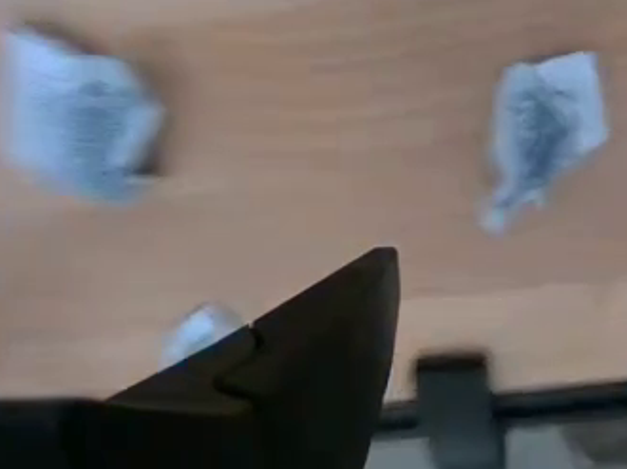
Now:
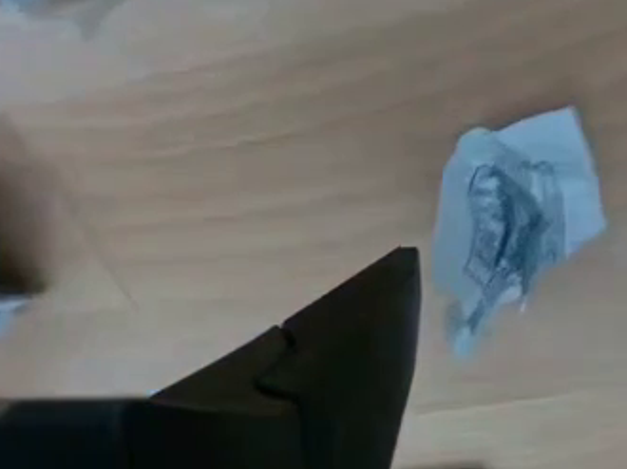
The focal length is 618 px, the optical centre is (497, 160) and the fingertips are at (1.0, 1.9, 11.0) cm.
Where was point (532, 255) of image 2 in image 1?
[556, 156]
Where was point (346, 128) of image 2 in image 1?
[428, 56]
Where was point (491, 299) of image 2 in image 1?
[519, 191]
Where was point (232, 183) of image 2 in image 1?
[336, 93]
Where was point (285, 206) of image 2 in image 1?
[372, 113]
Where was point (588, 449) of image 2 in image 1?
[572, 336]
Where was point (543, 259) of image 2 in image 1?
[562, 160]
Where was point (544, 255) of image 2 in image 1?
[563, 157]
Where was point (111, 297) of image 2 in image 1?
[223, 180]
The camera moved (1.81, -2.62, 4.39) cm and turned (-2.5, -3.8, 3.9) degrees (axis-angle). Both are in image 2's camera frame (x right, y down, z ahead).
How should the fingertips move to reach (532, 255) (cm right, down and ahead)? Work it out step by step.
Match in image 1: (556, 156)
Lens distortion: small
With the camera's turn undone = (556, 156) rotated by (2.5, 3.8, -3.9) degrees = (596, 123)
Parallax in y = 123 - 255 = -132 px
Pixels from centre = 123 - 160 = -37 px
Depth = (focal length · move down - pixels from centre · move ahead) / parallax = (618 · (-2.62) - (-37) · 4.39) / (-132) = (-1619.16 - (-162.43)) / (-132) = -1456.73 / (-132) = 11.0 cm
Right of the camera = (x - centre x) · depth / focal length = (532 - 497) · 11.0 / 618 = 0.6 cm
Down from the camera = (y - centre y) · depth / focal length = (255 - 160) · 11.0 / 618 = 1.7 cm
Offset = (right, down, depth) - fingertips = (0.6, 1.7, 11.0) - (1.0, 1.9, 11.0) = (-0.4, -0.2, 0.0) cm
If I closed now, would that point be between the fingertips? yes
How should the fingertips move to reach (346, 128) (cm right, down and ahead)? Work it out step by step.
Match in image 1: (428, 56)
Lens distortion: small
With the camera's turn undone = (428, 56) rotated by (2.5, 3.8, -3.9) degrees = (461, 32)
Parallax in x = 461 - 346 = 115 px
Pixels from centre = 461 - 497 = -36 px
Depth = (focal length · move right - pixels from centre · move ahead) / parallax = (618 · 1.81 - (-36) · 4.39) / 115 = (1118.58 - (-158.04)) / 115 = 1276.62 / 115 = 11.1 cm
Right of the camera = (x - centre x) · depth / focal length = (346 - 497) · 11.1 / 618 = -2.7 cm
Down from the camera = (y - centre y) · depth / focal length = (128 - 160) · 11.1 / 618 = -0.6 cm
Offset = (right, down, depth) - fingertips = (-2.7, -0.6, 11.1) - (1.0, 1.9, 11.0) = (-3.7, -2.5, 0.1) cm
If I closed now, would that point be between the fingertips? no
